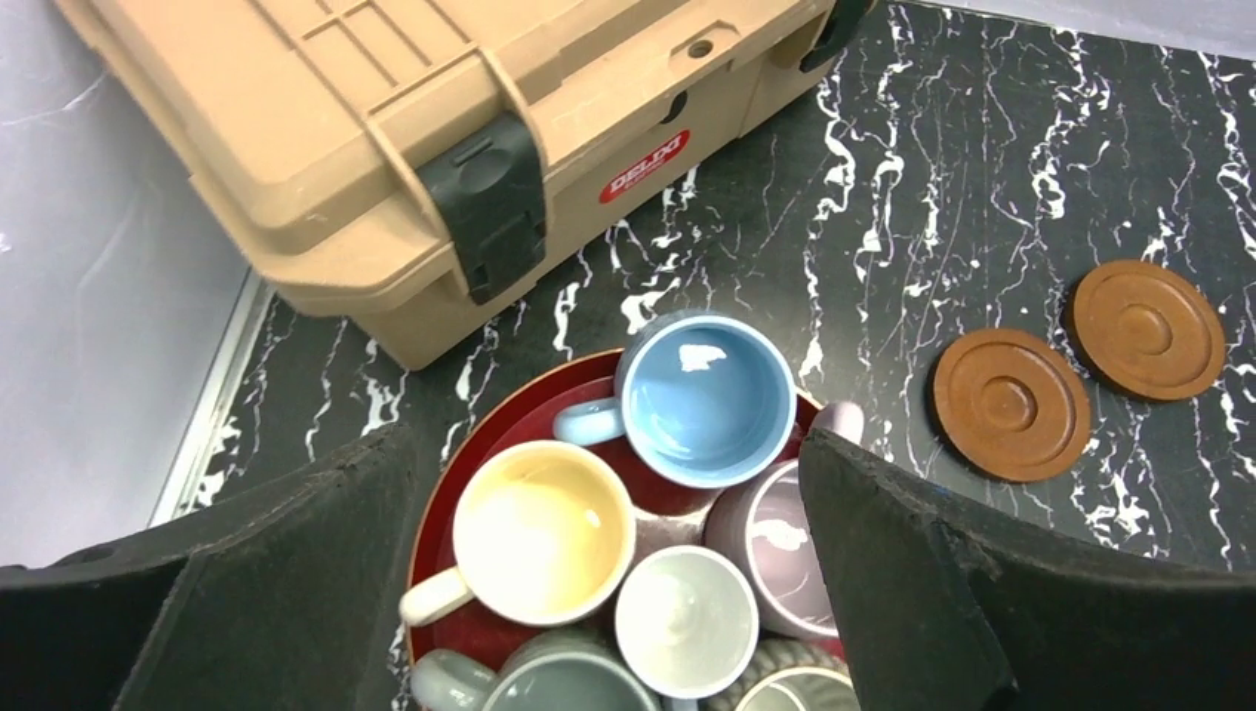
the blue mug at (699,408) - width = 3.8 inches
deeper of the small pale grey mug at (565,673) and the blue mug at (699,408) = the blue mug
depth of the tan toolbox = 9.8 inches
